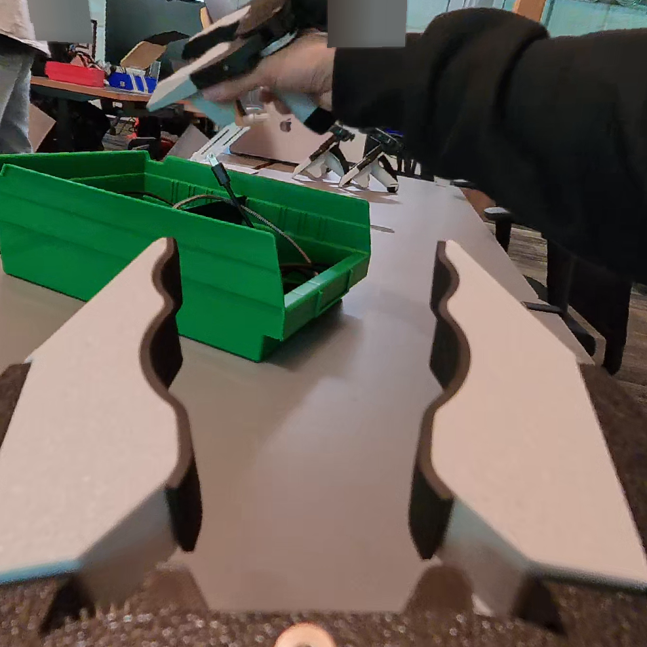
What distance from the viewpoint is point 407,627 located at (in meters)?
0.055

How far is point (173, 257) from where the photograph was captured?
0.123 metres

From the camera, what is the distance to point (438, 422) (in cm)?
8.2

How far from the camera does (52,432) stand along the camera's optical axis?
7.8 centimetres

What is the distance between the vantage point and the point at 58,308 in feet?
1.388

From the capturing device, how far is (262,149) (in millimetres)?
1588

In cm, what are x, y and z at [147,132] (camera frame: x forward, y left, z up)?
(401.3, 138.0, 150.8)

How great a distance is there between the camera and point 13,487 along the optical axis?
0.070m

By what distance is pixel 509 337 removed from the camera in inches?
3.91

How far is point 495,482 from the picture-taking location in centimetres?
7.3
